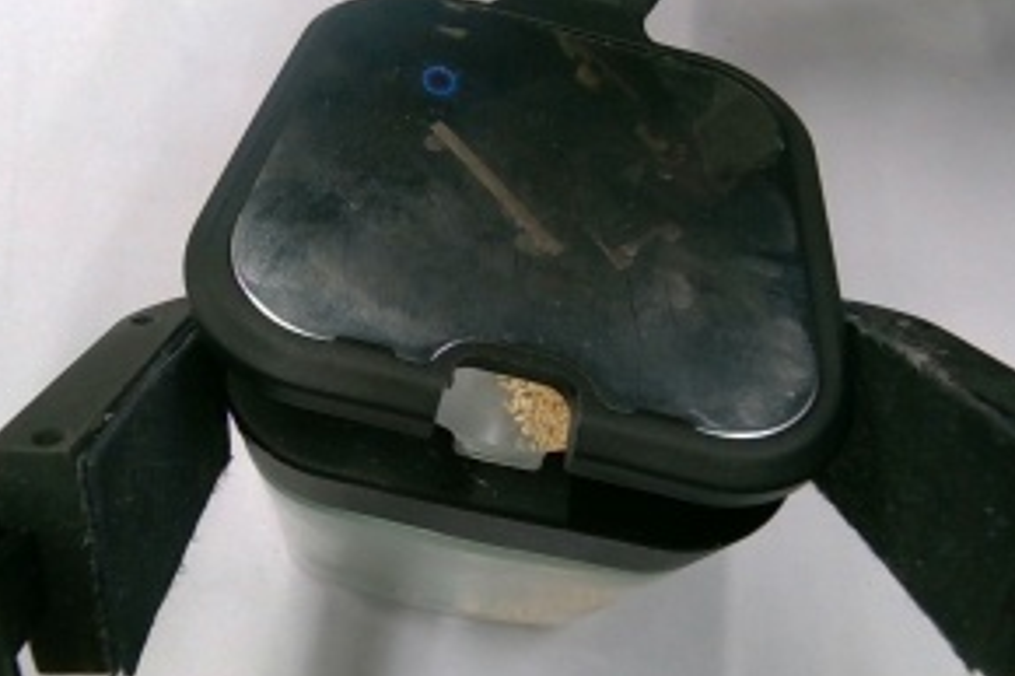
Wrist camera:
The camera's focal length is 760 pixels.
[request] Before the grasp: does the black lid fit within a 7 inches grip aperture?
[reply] yep
